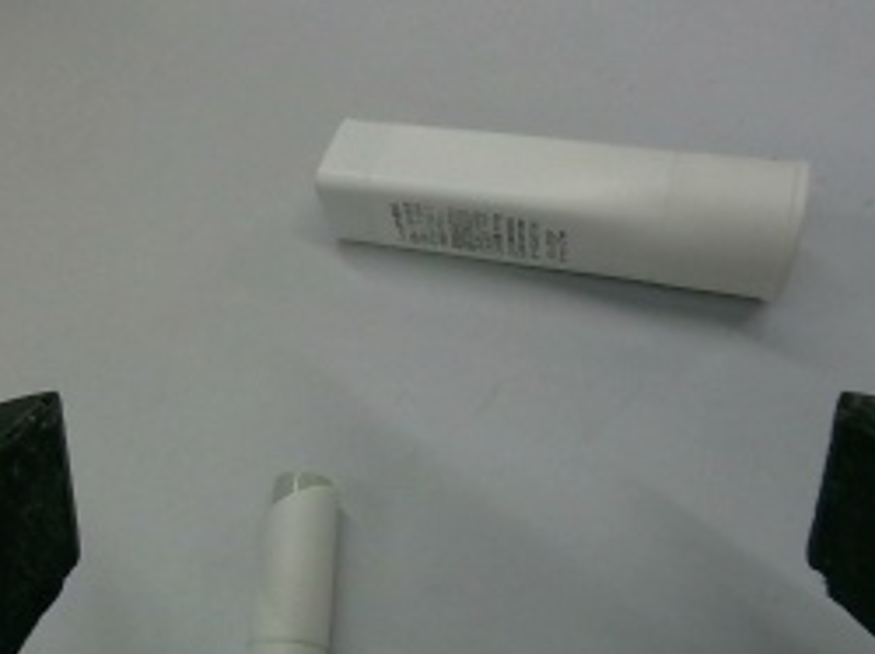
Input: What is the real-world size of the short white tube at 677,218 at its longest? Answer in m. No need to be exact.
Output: 0.09 m
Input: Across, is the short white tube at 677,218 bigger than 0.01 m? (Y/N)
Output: Y
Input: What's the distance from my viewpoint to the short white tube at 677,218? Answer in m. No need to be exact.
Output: 0.13 m
